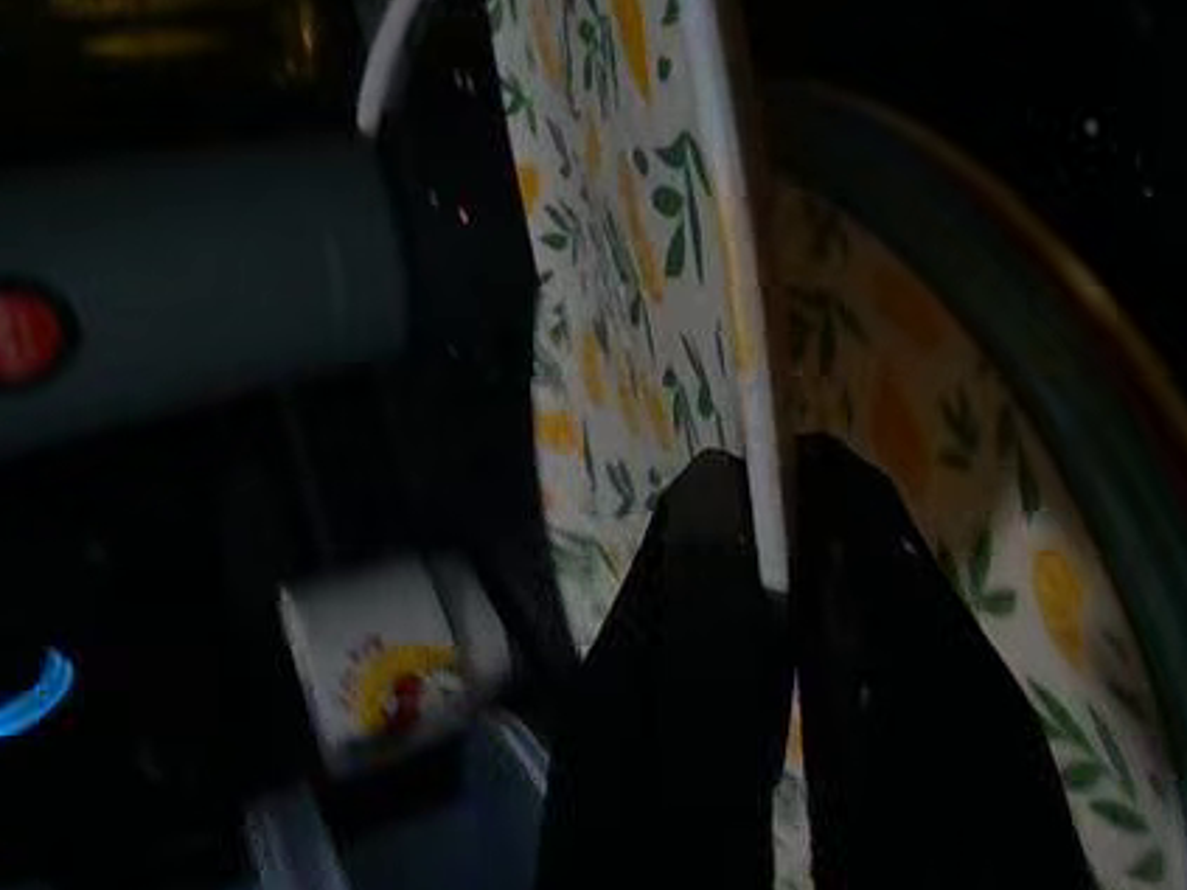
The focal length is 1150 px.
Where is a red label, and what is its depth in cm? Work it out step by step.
Position in the image: (9, 329)
Endpoints: (11, 290), (11, 386)
Size in the image = 386 - 290 = 96 px
True size: about 3.6 cm
Distance = focal length * true size / size in the image = 1150 * 3.6 / 96 = 43.1 cm
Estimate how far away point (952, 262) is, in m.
0.133
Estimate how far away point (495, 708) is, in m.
0.477
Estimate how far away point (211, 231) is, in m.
0.469
